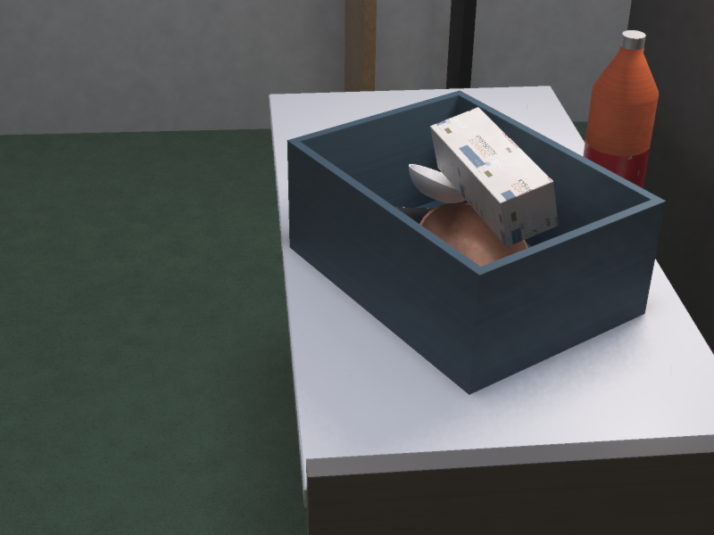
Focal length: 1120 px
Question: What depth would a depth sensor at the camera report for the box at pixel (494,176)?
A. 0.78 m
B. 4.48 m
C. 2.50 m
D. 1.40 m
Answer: D

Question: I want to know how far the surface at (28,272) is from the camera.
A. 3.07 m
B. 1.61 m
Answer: A

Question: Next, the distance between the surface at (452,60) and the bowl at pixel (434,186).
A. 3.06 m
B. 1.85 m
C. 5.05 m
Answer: B

